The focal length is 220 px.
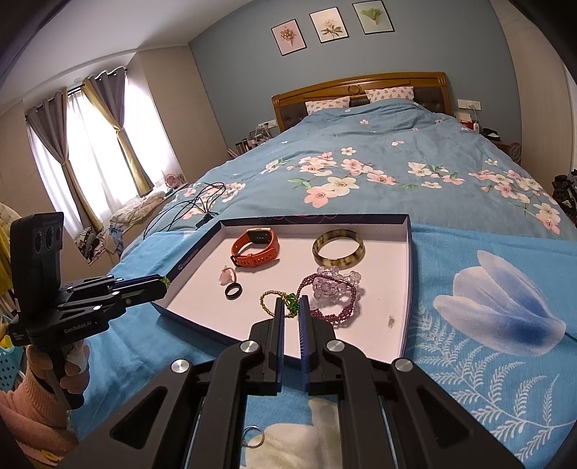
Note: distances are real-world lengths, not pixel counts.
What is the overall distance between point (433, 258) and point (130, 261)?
0.597 metres

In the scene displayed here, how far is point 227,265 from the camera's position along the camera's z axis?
12.16 inches

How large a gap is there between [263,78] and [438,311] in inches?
105.24

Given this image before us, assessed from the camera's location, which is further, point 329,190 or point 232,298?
point 329,190

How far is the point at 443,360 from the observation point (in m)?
0.125

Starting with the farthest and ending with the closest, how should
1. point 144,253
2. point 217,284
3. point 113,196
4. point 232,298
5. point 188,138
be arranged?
point 188,138, point 113,196, point 144,253, point 217,284, point 232,298

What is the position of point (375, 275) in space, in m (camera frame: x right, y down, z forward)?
(0.089, 0.027, 0.217)

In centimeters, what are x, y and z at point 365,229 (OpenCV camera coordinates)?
(9.4, -2.5, 26.3)

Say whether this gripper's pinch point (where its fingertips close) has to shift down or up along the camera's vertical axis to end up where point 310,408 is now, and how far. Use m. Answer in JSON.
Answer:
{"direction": "down", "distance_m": 0.080}

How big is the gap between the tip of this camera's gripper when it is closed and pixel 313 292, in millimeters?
98

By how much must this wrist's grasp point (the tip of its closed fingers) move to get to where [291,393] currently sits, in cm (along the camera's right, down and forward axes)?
(0.0, 7.5, 1.8)

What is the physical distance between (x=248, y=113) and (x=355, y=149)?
2.094m

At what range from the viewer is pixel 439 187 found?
0.468 metres

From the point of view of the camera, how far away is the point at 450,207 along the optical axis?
382 mm

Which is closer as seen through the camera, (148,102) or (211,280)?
(211,280)

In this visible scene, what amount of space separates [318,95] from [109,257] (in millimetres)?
2532

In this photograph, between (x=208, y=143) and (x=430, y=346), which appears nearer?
(x=430, y=346)

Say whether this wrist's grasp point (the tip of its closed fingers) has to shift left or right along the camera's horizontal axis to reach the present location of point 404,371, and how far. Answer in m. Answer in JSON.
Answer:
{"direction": "right", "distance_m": 0.038}

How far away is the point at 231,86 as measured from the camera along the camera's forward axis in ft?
6.923

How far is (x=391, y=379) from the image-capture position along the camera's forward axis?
0.062 metres

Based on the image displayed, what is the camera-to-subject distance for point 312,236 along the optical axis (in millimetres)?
301

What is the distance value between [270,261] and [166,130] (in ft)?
8.368

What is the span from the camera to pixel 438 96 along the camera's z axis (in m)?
1.246

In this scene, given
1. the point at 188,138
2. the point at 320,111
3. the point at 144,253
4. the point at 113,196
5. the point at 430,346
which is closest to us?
the point at 430,346

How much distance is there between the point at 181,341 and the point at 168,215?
2.859ft

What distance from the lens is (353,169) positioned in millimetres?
666

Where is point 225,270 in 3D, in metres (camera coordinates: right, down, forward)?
(-0.084, 0.027, 0.281)
